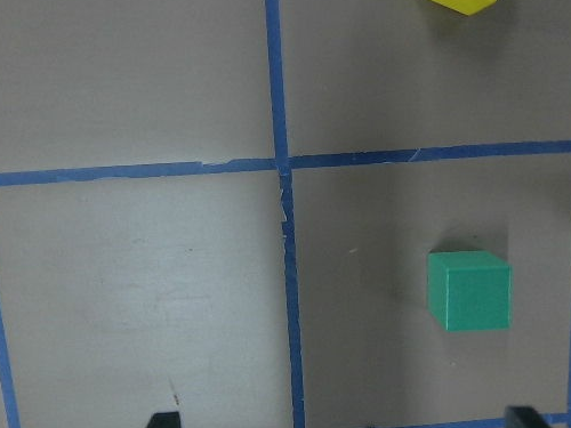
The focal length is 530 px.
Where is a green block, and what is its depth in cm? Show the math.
Pixel: (471, 281)
Endpoints: (428, 291), (511, 291)
Apparent span = 511 − 428 = 83 px
Real span ≈ 6.3 cm
Distance from the camera = focal length × real span / apparent span = 530 × 6.3 / 83 = 40.2 cm
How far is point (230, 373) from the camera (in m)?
0.448
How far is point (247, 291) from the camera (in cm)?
43.4
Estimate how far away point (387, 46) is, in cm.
40.0
